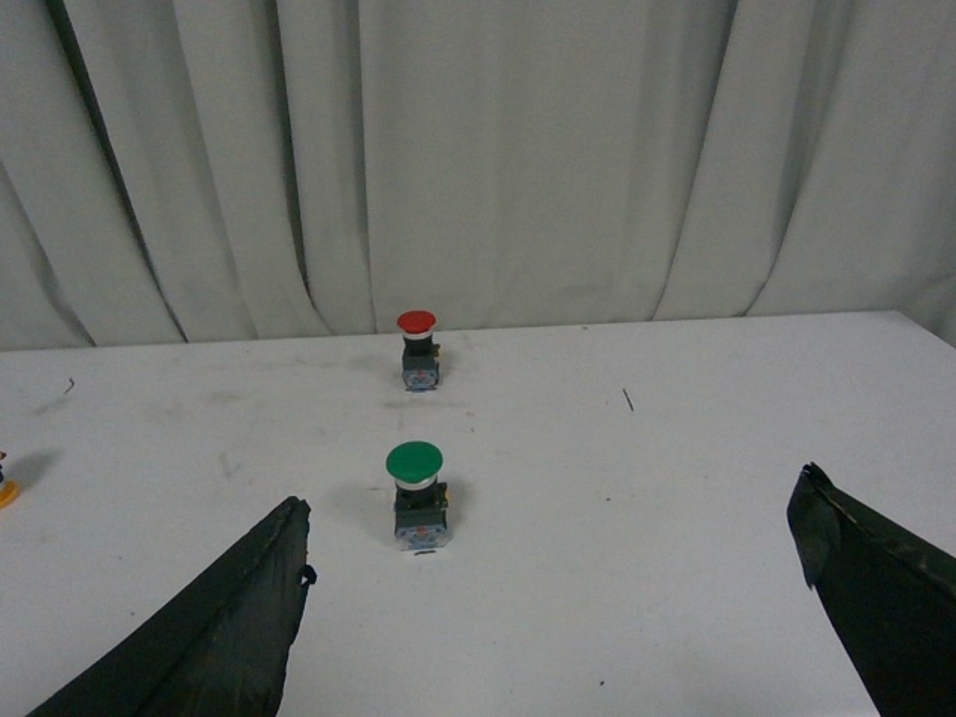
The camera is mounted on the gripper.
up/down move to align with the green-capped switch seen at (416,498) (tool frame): down 21.2 centimeters
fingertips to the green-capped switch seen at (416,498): 31.8 centimeters
